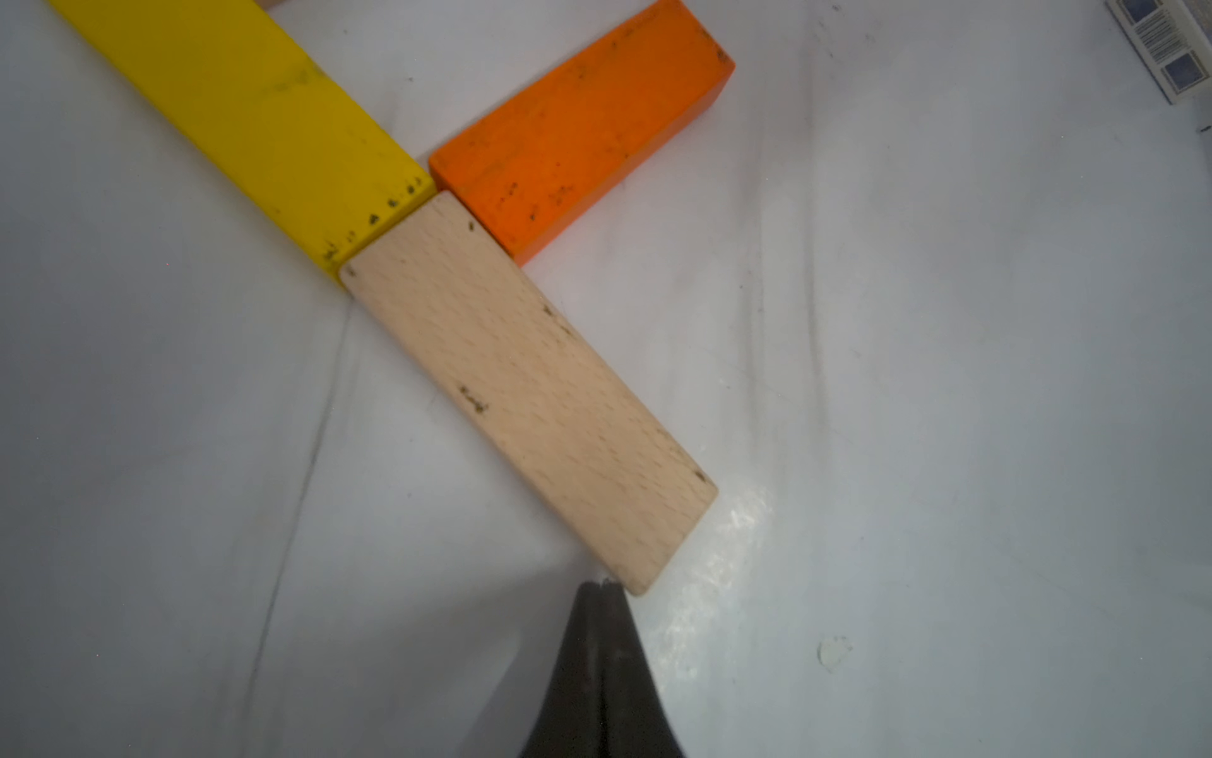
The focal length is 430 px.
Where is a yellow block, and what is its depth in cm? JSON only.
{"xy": [208, 56], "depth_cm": 8.6}
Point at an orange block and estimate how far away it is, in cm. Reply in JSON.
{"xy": [557, 146], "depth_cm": 10.3}
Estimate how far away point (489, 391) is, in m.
0.087
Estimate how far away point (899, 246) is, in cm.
14.4
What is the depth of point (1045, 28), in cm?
19.5
